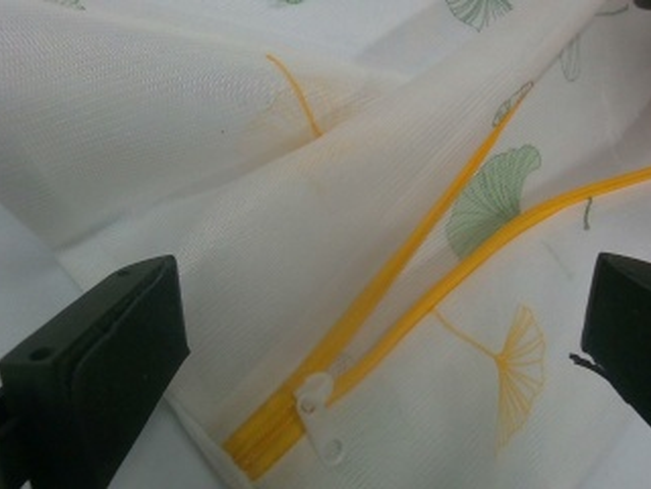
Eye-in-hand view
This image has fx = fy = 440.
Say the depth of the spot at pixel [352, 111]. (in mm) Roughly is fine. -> 152
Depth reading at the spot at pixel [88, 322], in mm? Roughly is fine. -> 66
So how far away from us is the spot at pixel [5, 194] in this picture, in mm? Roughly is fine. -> 116
